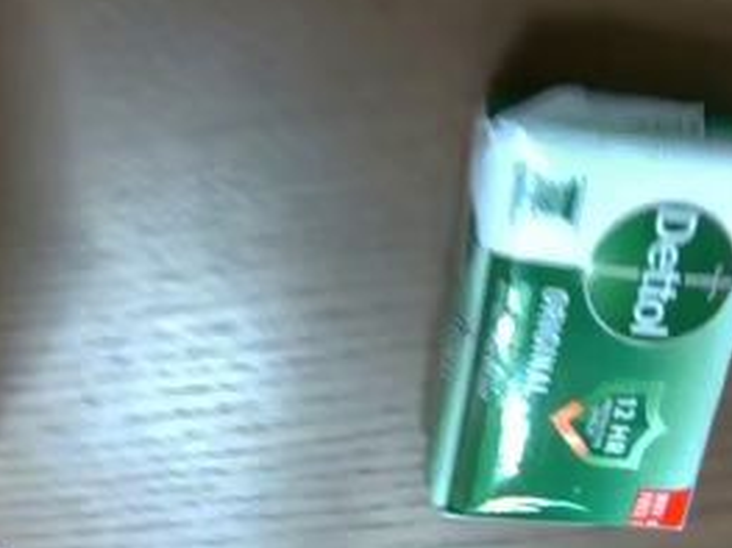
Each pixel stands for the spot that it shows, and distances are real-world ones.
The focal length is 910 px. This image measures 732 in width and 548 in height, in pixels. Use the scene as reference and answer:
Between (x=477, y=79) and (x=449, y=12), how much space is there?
0.01 metres

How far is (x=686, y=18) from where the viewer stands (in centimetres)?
16.7

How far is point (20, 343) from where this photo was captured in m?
0.20

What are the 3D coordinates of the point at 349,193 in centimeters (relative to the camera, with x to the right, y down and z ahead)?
(-0.3, -1.6, 18.3)

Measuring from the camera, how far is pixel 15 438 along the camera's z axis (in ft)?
0.68

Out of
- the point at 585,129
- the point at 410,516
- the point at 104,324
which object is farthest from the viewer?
the point at 410,516

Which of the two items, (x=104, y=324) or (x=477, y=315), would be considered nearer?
(x=477, y=315)

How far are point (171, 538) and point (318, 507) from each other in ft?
0.12

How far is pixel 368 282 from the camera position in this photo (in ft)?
0.62

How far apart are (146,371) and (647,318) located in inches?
4.22

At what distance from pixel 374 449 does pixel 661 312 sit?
0.256 feet

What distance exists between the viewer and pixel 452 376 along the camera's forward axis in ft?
0.58

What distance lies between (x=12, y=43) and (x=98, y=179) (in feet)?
0.10

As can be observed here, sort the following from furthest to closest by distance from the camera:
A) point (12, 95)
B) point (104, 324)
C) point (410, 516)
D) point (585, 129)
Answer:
1. point (410, 516)
2. point (104, 324)
3. point (12, 95)
4. point (585, 129)

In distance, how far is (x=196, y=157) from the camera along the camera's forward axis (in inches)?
7.08

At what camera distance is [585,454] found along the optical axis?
17.5cm

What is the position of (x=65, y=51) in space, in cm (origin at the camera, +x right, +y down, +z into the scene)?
(-5.5, -4.1, 17.2)

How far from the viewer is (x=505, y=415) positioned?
6.74 inches

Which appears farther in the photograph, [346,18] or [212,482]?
[212,482]

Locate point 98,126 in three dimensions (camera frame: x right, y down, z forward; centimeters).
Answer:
(-5.1, -2.8, 17.8)

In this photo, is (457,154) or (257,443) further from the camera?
(257,443)

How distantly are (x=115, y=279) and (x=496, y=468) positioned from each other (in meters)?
0.09

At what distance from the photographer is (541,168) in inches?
5.99
